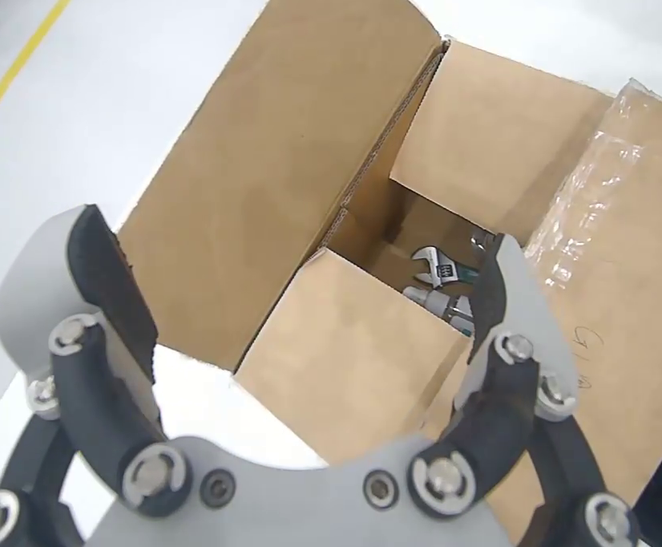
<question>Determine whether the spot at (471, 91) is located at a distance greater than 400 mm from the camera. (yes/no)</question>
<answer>no</answer>
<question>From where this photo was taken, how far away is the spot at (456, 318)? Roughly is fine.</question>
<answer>373 mm</answer>
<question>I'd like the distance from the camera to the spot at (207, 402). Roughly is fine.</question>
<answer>452 mm</answer>
